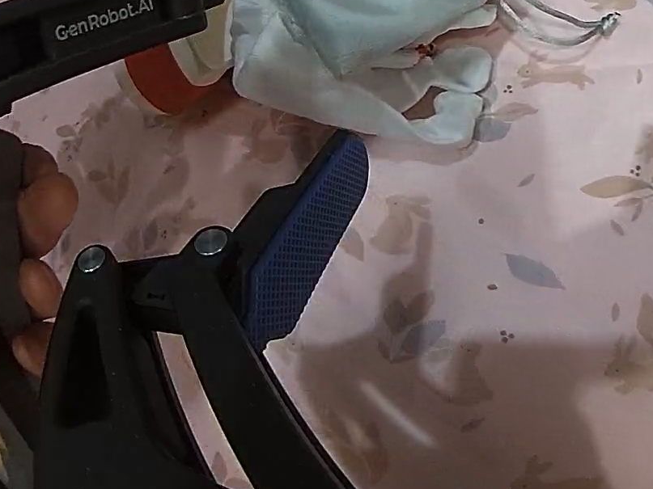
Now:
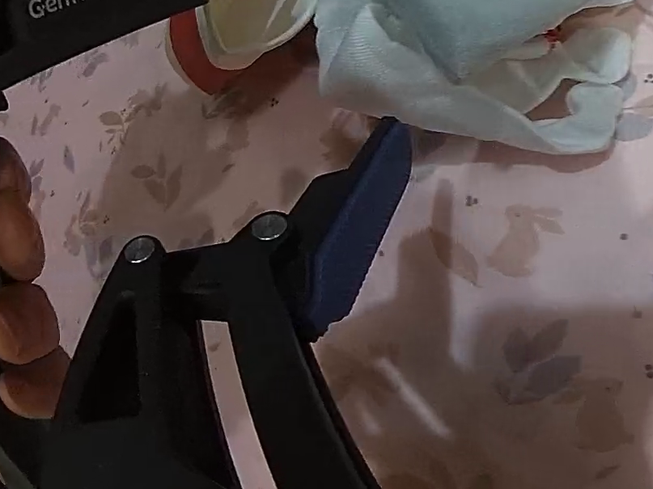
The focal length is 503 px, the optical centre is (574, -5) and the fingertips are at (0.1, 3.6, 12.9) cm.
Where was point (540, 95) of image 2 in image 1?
[414, 99]
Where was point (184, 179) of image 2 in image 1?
[130, 180]
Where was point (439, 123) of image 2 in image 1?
[332, 117]
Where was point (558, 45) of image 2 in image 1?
[427, 58]
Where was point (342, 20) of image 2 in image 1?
[254, 29]
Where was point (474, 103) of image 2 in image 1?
[361, 101]
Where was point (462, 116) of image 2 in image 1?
[350, 111]
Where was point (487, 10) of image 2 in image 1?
[367, 25]
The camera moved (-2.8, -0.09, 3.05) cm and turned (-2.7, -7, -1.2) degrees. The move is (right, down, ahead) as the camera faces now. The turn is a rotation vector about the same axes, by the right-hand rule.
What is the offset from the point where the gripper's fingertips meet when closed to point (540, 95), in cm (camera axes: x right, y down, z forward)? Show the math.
Same point in image 1: (414, 99)
Lens distortion: too large to triangulate
Estimated depth ≈ 14.4 cm
Right of the camera = (x − centre x) × depth ÷ focal length = (540 − 574) × 14.4 ÷ 503 = -1.0 cm
Down from the camera = (y − centre y) × depth ÷ focal length = (95 − (-5)) × 14.4 ÷ 503 = 2.9 cm
From the fingertips = (right, down, depth) − fingertips = (-1.0, 2.9, 14.4) − (0.1, 3.6, 12.9) = (-1.1, -0.7, 1.5) cm
Is that point where the fingertips would close? no
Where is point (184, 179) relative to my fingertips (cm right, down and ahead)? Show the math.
Same point in image 1: (130, 180)
Lens distortion: too large to triangulate
Estimated depth ≈ 14.5 cm
Right of the camera ≈ -15.6 cm
Down from the camera ≈ 7.3 cm
From the fingertips = (right, down, depth) − fingertips = (-15.6, 7.3, 14.5) − (0.1, 3.6, 12.9) = (-15.7, 3.7, 1.6) cm
Is that point where the fingertips would close? no
